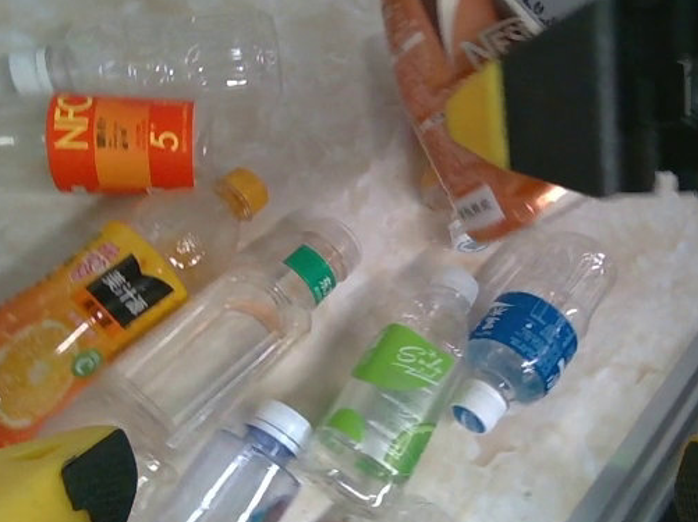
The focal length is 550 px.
Q1. Does dragging the orange NFC bottle at pixel (119,144) leftward take it away from the middle of the image?
A1. yes

Q2. If a pointer moved straight across the picture from right to left, would it pass the blue-label bottle at pixel (528,337) before the green-label bottle at pixel (389,391)?
A2. yes

Q3. If the orange juice bottle at pixel (75,322) were pushed a little toward the right edge of the frame, would it get farther from the centre?
A3. no

Q4. If the orange juice bottle at pixel (75,322) stays put and the blue-label bottle at pixel (528,337) is nudged so they touch, which way is the blue-label bottle at pixel (528,337) nudged, left or right, as the camera sees it?
A4. left

Q5. Suppose a haze effect is added that grows stronger toward the top of the picture; which of the orange NFC bottle at pixel (119,144) or the green-label bottle at pixel (389,391) looks hazier?
A5. the orange NFC bottle

Q6. Would a leftward swipe starting at the orange NFC bottle at pixel (119,144), as seen by the camera, head toward the green-label bottle at pixel (389,391)?
A6. no

